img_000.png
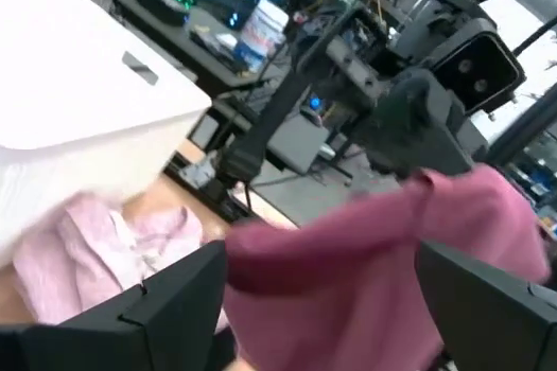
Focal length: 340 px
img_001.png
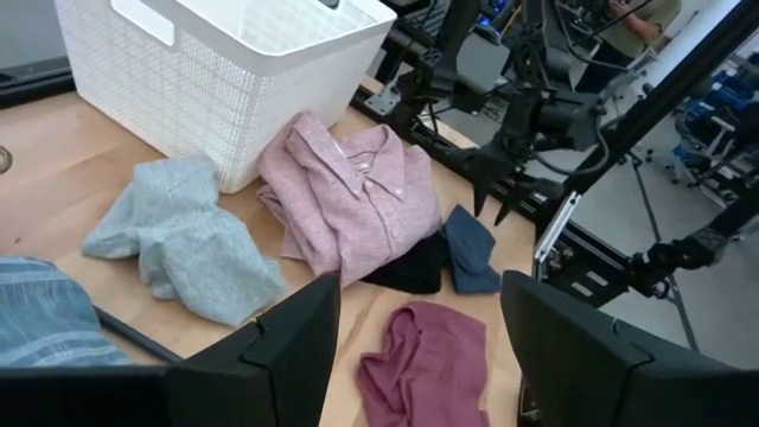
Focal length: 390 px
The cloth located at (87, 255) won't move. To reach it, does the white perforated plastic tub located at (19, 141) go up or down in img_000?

down

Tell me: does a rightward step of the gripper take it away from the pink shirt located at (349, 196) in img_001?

Yes.

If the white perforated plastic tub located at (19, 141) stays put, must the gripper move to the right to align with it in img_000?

No.

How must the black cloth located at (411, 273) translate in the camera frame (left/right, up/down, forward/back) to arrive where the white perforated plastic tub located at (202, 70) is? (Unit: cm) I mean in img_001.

left by 22.6 / up by 22.8 / back by 14.3

